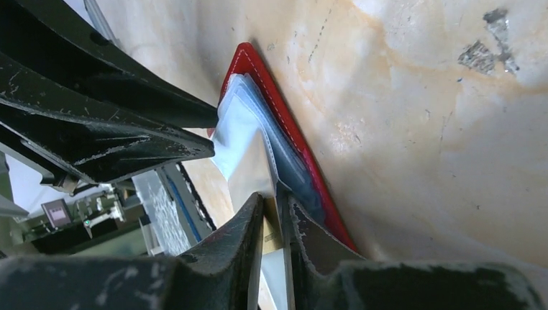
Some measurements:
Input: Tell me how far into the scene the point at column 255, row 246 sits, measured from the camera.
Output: approx. 10.2 cm
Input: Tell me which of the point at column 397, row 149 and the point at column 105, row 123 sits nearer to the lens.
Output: the point at column 397, row 149
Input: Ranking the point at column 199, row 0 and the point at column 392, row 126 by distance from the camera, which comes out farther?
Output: the point at column 199, row 0
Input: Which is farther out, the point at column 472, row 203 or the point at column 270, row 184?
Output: the point at column 270, row 184
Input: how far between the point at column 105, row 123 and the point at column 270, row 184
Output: approx. 8.8 cm
